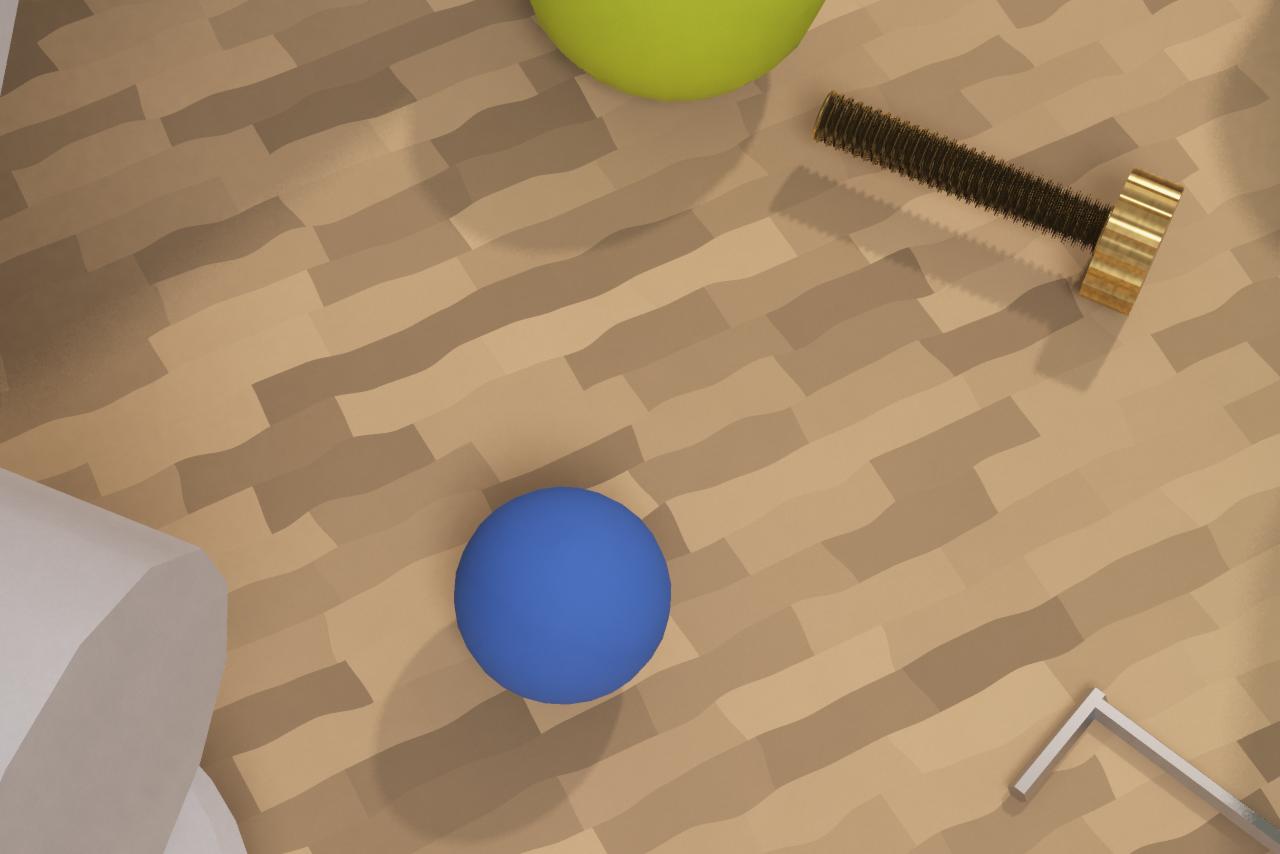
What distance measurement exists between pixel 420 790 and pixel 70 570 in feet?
0.55

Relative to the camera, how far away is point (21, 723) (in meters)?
0.27

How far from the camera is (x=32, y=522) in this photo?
28.8 centimetres

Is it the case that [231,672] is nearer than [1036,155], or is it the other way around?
[231,672]

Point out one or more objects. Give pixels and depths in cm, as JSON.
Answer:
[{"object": "ball", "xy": [562, 595], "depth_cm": 41.9}]

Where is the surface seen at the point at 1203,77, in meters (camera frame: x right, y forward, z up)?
(0.126, 0.534, 0.078)

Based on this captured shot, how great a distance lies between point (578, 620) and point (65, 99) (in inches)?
7.12

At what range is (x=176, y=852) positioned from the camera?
0.40m

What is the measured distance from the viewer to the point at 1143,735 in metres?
0.45

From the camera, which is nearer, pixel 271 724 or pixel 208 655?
pixel 208 655

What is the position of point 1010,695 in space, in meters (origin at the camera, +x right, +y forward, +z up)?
(0.070, 0.455, -0.051)

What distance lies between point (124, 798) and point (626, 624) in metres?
0.13

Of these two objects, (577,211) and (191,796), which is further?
(577,211)

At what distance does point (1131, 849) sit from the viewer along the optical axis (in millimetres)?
441

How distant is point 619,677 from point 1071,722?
8.7 centimetres

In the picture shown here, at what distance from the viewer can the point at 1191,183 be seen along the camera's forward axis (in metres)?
0.52

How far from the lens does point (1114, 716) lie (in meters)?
0.45

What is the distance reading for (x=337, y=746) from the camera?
443mm
